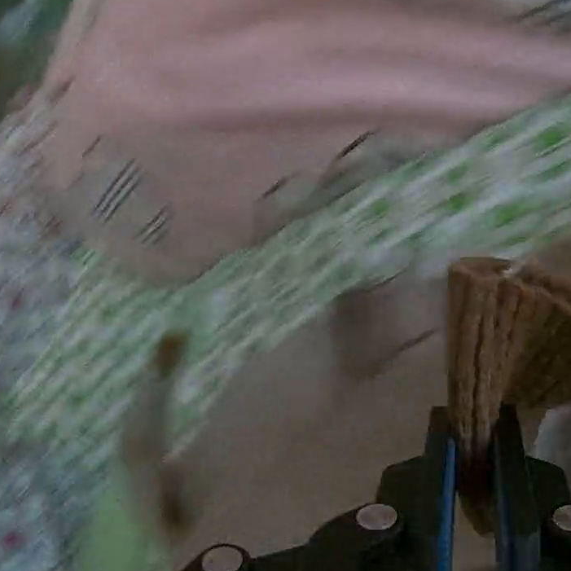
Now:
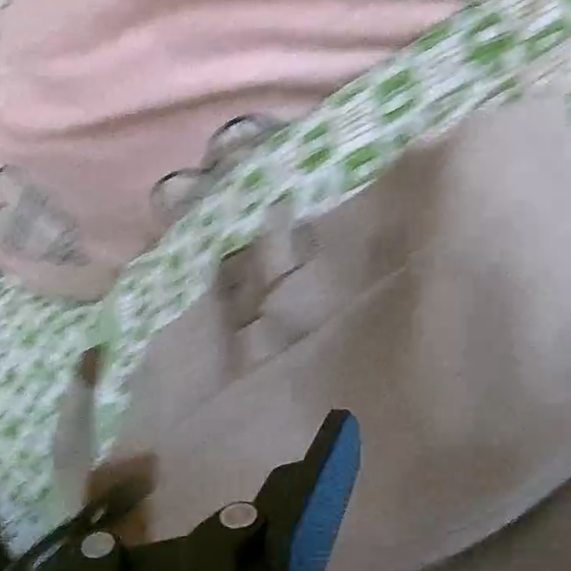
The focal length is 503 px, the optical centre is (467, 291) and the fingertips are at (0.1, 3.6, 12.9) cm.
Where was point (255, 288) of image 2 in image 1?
[377, 348]
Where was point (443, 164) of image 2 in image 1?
out of view
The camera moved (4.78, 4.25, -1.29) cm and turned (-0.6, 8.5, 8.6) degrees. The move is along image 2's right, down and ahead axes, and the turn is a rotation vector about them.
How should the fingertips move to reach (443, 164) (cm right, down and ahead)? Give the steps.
Match in image 1: out of view, so can't triangulate
Depth ≈ 25.5 cm
Right of the camera ≈ -1.3 cm
Down from the camera ≈ -6.6 cm
From the fingertips = (right, down, depth) - fingertips = (-1.3, -6.6, 25.5) - (0.1, 3.6, 12.9) = (-1.4, -10.2, 12.6) cm
Between the fingers? no
